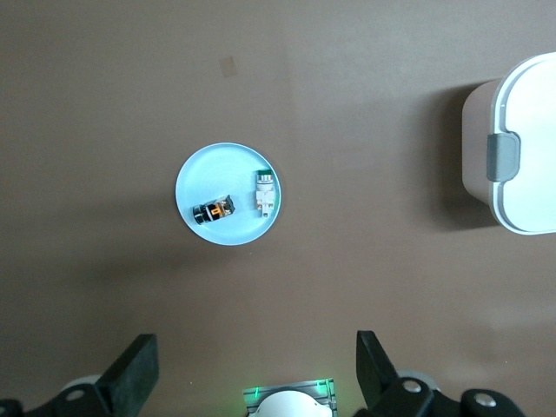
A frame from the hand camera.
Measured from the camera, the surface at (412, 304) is 66.9 cm away.
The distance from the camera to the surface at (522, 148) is 43.5 cm.
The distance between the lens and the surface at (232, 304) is 66.7 cm.
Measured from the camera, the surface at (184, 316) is 67.3 cm away.
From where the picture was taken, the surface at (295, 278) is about 65.2 cm away.
